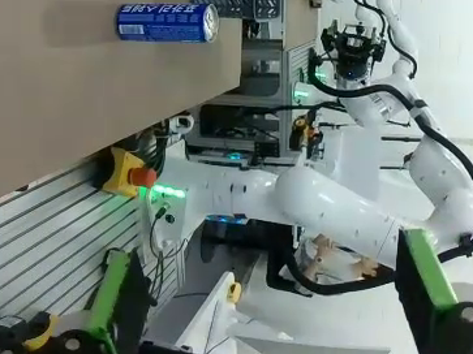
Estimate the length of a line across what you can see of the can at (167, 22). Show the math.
True span ≈ 4.9 cm
Edge pixels: (167, 4), (167, 40)
Apparent span = 40 − 4 = 36 px
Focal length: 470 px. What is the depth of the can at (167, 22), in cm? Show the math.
Distance = focal length × true span ÷ apparent span = 470 × 4.9 ÷ 36 = 64.0 cm
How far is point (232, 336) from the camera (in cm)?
117.6
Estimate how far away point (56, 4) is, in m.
0.49
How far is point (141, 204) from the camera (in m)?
1.02
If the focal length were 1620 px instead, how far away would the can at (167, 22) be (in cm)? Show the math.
Distance = focal length × true span ÷ apparent span = 1620 × 4.9 ÷ 36 = 220.5 cm
